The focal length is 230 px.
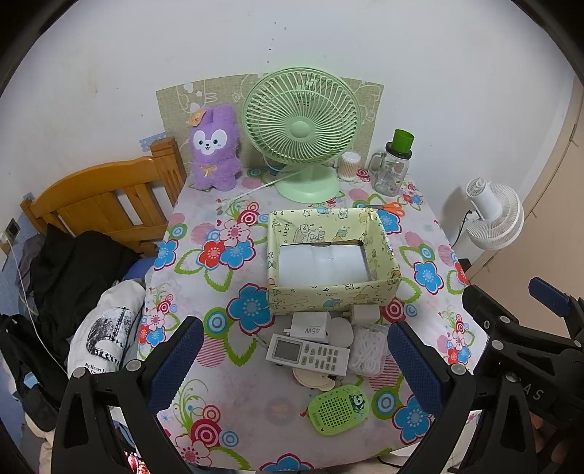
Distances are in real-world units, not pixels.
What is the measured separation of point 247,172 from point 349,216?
366 millimetres

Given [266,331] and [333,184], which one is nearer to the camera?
[266,331]

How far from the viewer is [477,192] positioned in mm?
572

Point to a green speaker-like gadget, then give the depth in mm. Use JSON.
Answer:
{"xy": [337, 408], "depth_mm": 276}

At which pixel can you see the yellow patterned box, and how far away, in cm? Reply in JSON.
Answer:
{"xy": [330, 255], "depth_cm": 44.3}

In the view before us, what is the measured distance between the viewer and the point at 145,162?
0.501m

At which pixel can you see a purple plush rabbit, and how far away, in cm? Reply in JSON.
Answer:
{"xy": [215, 149], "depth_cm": 47.9}

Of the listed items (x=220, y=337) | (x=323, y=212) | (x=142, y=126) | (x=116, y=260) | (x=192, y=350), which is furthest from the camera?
(x=116, y=260)

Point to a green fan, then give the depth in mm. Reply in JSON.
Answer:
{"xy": [300, 131], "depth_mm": 347}

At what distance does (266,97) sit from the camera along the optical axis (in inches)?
12.16

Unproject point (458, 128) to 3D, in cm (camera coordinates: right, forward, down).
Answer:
(55.8, 51.9, -42.9)

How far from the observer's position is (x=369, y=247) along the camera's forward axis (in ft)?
1.347

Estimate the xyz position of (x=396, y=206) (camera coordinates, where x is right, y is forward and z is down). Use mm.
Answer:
(277, 556, -132)

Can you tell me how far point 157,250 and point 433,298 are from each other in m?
0.945

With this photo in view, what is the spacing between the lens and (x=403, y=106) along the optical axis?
1.592 ft

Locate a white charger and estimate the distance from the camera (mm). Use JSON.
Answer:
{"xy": [310, 328], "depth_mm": 326}

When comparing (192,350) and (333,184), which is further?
(333,184)

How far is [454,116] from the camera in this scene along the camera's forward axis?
1.590ft

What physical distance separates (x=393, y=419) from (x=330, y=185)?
0.543 meters

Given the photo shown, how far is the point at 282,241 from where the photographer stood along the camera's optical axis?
1.415 feet

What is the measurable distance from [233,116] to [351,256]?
17.34 inches

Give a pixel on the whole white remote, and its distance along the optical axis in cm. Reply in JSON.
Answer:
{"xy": [306, 356], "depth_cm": 30.7}

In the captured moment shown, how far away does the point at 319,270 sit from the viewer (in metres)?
0.422
